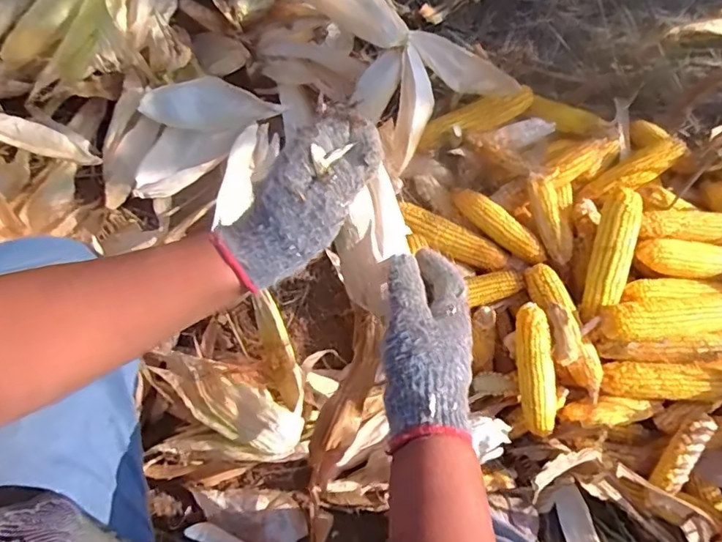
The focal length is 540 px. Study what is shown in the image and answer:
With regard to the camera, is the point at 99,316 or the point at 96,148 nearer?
the point at 99,316

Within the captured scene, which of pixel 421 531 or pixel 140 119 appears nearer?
pixel 421 531

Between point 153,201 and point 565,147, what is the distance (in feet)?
2.230

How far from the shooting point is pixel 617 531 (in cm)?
79.7

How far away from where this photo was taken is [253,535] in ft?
2.404

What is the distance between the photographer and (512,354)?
2.703ft

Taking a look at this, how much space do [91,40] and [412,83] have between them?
0.494 m

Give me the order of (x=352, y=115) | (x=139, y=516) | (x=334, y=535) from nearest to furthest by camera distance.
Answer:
(x=352, y=115) → (x=139, y=516) → (x=334, y=535)

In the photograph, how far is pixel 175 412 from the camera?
828 mm

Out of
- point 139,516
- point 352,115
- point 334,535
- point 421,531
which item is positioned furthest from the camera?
point 334,535

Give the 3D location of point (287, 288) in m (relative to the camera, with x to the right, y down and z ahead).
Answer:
(-0.118, 0.027, 0.868)

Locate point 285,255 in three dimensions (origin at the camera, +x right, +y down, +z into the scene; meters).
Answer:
(-0.054, -0.011, 0.392)

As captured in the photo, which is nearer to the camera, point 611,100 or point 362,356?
point 362,356

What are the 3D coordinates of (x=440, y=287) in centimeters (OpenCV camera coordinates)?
(6.6, 1.4, 45.6)

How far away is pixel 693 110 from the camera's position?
1.002 metres

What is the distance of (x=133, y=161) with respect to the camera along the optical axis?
33.14 inches

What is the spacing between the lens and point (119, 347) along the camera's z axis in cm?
37.7

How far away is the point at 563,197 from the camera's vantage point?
908 millimetres

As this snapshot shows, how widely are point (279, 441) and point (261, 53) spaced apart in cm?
60.6

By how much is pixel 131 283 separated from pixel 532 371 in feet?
1.923

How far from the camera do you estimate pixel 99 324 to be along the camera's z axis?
1.203 feet

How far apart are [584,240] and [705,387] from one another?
0.267 metres

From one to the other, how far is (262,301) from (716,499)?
731mm
